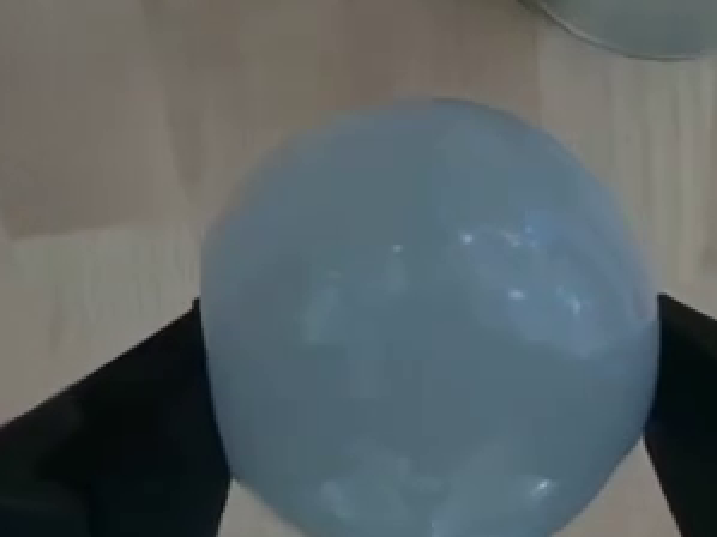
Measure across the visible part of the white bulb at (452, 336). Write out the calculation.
True size ≈ 5.1 cm
Edge pixels: (205, 336), (658, 336)
Size in the image = 658 − 205 = 453 px
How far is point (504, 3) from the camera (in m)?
0.18
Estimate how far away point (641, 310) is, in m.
0.09
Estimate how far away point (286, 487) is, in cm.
8.2
